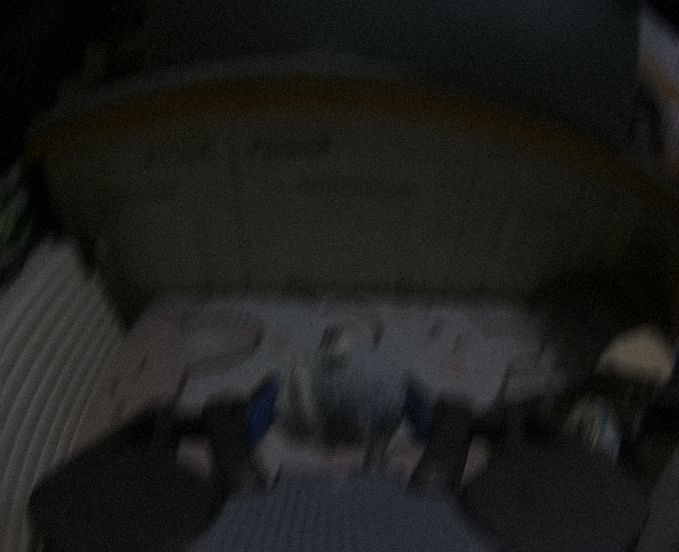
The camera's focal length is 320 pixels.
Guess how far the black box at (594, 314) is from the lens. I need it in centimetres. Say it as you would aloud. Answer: Forty-two centimetres
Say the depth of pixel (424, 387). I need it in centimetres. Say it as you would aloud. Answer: Forty centimetres
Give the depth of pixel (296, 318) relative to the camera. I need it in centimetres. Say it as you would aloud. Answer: Forty-nine centimetres
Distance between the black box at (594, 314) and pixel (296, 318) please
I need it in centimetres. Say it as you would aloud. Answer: Fifty-two centimetres
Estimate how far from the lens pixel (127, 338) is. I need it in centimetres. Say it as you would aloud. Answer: Forty-four centimetres
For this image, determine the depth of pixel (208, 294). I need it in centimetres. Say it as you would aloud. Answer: Fifty-three centimetres
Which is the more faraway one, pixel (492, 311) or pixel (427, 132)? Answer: Pixel (492, 311)
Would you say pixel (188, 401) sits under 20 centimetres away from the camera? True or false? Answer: False
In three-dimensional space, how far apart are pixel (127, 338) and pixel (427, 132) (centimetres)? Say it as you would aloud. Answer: Fifty-five centimetres
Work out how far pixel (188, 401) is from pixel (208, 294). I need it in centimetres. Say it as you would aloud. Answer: Twenty-three centimetres
